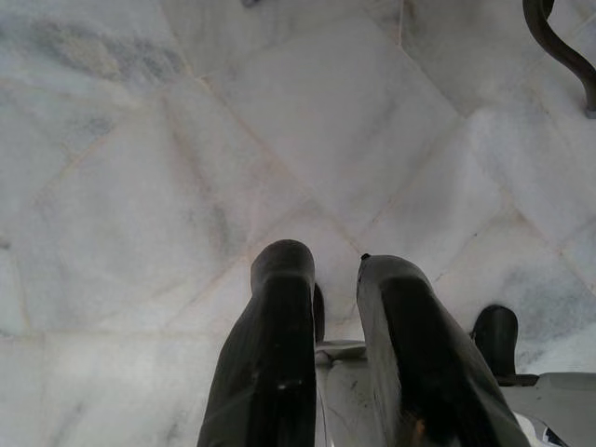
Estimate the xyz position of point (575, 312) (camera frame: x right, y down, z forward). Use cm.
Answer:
(47.8, 15.5, 64.6)

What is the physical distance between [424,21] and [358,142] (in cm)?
25.0

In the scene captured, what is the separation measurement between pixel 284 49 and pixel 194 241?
14.44 inches

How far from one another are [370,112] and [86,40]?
510 mm

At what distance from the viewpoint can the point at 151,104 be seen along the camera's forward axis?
643mm

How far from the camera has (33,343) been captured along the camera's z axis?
2.067ft

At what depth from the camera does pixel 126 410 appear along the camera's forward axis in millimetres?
627

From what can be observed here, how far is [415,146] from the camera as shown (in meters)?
0.649

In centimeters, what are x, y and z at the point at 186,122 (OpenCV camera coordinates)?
(-19.6, -17.3, 64.2)

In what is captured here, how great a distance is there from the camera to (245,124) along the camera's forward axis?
2.111ft

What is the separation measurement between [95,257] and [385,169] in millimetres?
517

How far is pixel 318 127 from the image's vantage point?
0.646m

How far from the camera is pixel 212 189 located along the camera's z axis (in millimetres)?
639

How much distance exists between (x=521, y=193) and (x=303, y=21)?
1.591 feet

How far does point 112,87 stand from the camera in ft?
2.115

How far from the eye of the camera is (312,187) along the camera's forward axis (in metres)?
0.642

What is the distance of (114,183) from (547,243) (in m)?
0.756

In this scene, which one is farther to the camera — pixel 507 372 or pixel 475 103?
pixel 475 103

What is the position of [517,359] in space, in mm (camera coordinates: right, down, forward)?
(374, 236, 643)
